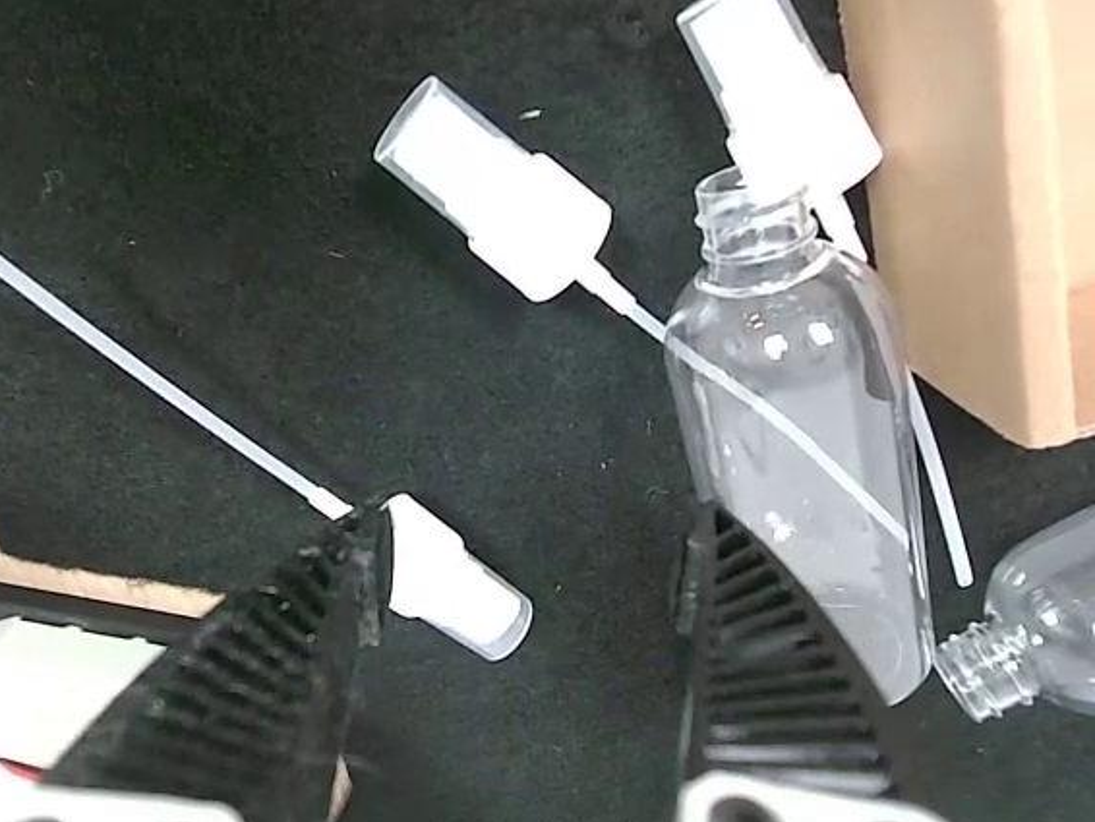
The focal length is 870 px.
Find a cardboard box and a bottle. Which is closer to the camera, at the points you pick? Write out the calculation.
Cardboard box: pixel (972, 76), depth: about 13.0 cm
Bottle: pixel (782, 356), depth: about 15.3 cm
Comparison: 13.0 < 15.3
Closer to the camera: cardboard box
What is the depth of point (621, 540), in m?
0.210
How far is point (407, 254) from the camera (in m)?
0.183
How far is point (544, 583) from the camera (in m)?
0.213
